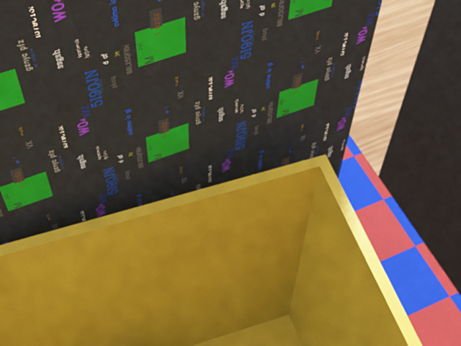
| point 73,269 distance from lens | 37 cm. |
| point 326,311 distance from lens | 42 cm. |
| point 113,114 distance from lens | 32 cm. |
| point 257,232 distance from lens | 40 cm. |
| point 114,74 distance from lens | 30 cm. |
| point 86,236 distance from lens | 35 cm. |
